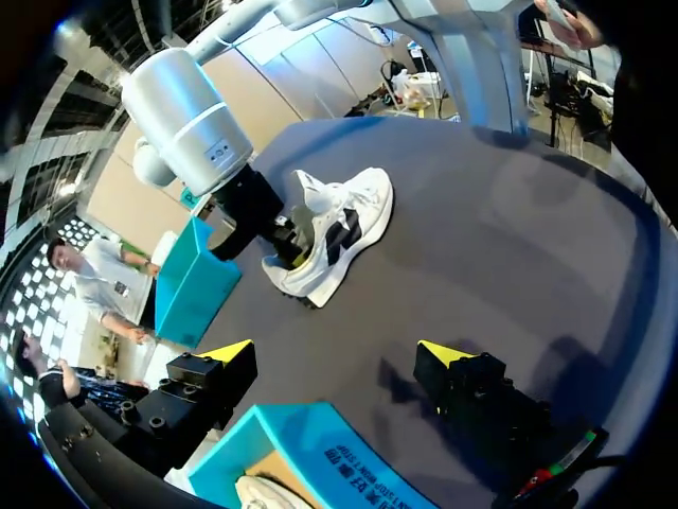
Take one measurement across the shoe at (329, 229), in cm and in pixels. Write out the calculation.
True size: about 21.2 cm
Opposite edges: (304, 298), (348, 180)
Apparent size = sqrt((348 - 304)^2 + (298 - 180)^2) = 126 px
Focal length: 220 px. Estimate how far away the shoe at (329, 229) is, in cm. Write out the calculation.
Depth = focal length * true size / apparent size = 220 * 21.2 / 126 = 37.0 cm
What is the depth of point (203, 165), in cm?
19.0
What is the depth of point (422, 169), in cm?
41.3
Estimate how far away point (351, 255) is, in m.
0.39
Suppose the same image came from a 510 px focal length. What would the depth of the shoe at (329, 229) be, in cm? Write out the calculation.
Depth = focal length * true size / apparent size = 510 * 21.2 / 126 = 85.8 cm
